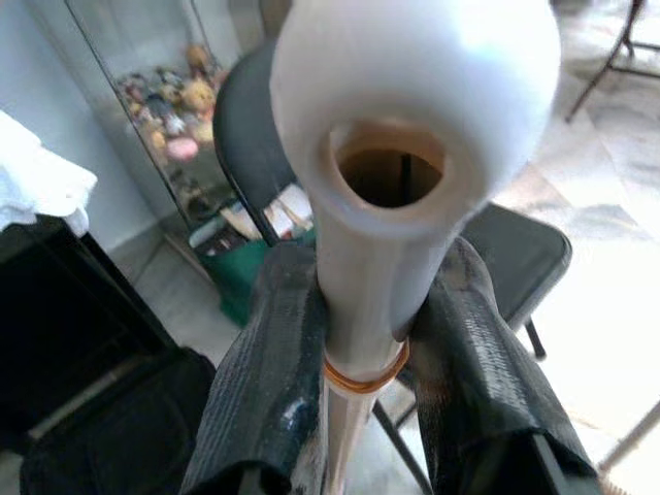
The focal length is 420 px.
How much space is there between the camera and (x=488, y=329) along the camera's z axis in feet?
0.21

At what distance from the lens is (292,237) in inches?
40.02

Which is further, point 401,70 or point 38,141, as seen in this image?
point 38,141

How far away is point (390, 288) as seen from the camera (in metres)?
0.07

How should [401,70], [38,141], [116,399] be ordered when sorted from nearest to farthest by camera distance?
[401,70] < [38,141] < [116,399]

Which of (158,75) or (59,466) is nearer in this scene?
(59,466)

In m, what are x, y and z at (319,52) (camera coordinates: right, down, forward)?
(-0.002, -0.026, 0.056)

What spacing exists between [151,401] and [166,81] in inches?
30.31

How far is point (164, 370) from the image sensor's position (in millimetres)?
831

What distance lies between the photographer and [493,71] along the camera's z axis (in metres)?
0.05

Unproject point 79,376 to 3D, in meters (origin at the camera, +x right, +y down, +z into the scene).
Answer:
(-0.497, 0.255, 0.824)

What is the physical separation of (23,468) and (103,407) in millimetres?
162

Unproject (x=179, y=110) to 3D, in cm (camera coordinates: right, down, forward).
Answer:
(-37.5, -33.6, 103.2)

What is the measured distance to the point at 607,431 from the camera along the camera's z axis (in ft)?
2.71

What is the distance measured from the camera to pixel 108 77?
762 millimetres

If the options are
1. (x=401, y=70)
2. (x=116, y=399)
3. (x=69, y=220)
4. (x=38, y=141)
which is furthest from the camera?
(x=116, y=399)

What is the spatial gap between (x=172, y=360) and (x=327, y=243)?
2.847ft

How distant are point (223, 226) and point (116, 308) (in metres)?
0.34

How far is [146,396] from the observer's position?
806 mm

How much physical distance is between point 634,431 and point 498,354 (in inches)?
26.84

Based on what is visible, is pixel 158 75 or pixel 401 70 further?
pixel 158 75

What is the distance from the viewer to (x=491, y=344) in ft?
0.21

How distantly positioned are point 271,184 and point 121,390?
0.54 m
